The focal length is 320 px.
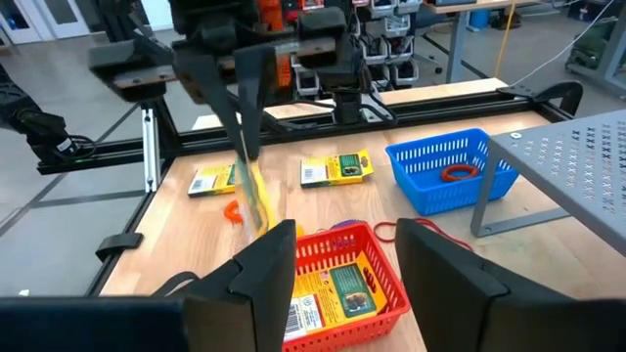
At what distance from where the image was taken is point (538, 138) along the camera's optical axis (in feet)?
0.997

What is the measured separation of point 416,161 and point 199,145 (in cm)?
41.7

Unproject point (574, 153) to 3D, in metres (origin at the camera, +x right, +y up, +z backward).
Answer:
(0.232, 0.022, -0.279)

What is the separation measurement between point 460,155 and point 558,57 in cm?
326.0

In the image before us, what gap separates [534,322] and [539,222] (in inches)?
16.84

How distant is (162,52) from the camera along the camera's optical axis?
241mm

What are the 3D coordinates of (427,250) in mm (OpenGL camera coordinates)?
(29, -19, -81)

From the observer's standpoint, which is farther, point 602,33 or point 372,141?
point 602,33

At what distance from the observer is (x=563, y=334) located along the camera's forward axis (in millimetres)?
43

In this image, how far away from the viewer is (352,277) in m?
0.349

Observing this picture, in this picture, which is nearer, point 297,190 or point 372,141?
point 297,190

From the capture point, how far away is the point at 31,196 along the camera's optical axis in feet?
6.916

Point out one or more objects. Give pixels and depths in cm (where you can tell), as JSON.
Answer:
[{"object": "orange band", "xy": [457, 173]}, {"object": "green label", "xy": [356, 302], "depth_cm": 32.3}]

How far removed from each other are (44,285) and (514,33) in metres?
4.568

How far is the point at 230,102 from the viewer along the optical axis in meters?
0.232

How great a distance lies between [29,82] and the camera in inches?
154.48

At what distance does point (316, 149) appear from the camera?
0.601m

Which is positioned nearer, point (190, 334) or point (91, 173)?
point (190, 334)
